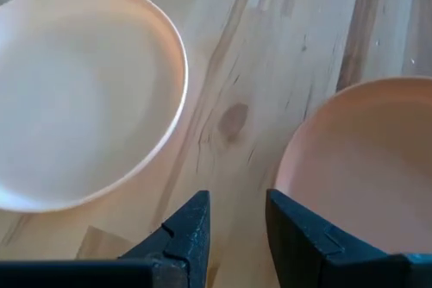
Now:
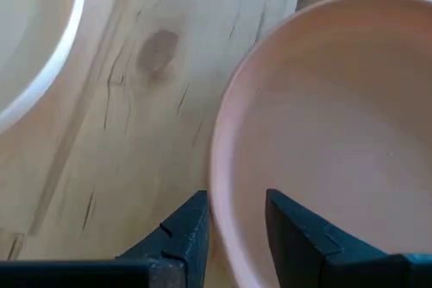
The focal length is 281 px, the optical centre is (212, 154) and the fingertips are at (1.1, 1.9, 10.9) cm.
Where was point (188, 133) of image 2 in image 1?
[255, 179]
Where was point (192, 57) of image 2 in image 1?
[258, 123]
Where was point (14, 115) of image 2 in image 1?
[145, 164]
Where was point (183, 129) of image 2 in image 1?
[251, 176]
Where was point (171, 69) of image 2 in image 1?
[243, 132]
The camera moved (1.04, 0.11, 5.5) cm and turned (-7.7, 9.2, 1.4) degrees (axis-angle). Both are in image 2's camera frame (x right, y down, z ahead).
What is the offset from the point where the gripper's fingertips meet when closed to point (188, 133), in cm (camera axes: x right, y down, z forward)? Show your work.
In image 1: (255, 179)
Lens distortion: small
Without the rotation = (255, 179) rotated by (7.7, -9.2, -1.4) degrees = (210, 141)
Disparity in x = 210 - 188 = 22 px
Pixels from centre = 210 - 212 = -2 px
Depth = (focal length * move right - pixels from centre * move ahead) / disparity = (281 * 1.04 - (-2) * 5.5) / 22 = (292.24 - (-11)) / 22 = 303.24 / 22 = 13.8 cm
Right of the camera = (x - centre x) * depth / focal length = (188 - 212) * 13.8 / 281 = -1.2 cm
Down from the camera = (y - centre y) * depth / focal length = (133 - 154) * 13.8 / 281 = -1.0 cm
From the fingertips = (right, down, depth) - fingertips = (-1.2, -1.0, 13.8) - (1.1, 1.9, 10.9) = (-2.3, -2.9, 2.9) cm
Between the fingers? no
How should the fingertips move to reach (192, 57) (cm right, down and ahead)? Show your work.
In image 1: (258, 123)
Lens distortion: small
Without the rotation = (258, 123) rotated by (7.7, -9.2, -1.4) degrees = (212, 84)
Disparity in y = 84 - 57 = 27 px
Pixels from centre = 84 - 154 = -70 px
Depth = (focal length * move down - pixels from centre * move ahead) / disparity = (281 * 0.11 - (-70) * 5.5) / 27 = (30.91 - (-385)) / 27 = 415.91 / 27 = 15.4 cm
Right of the camera = (x - centre x) * depth / focal length = (192 - 212) * 15.4 / 281 = -1.1 cm
Down from the camera = (y - centre y) * depth / focal length = (57 - 154) * 15.4 / 281 = -5.3 cm
From the fingertips = (right, down, depth) - fingertips = (-1.1, -5.3, 15.4) - (1.1, 1.9, 10.9) = (-2.2, -7.2, 4.5) cm
Between the fingers? no
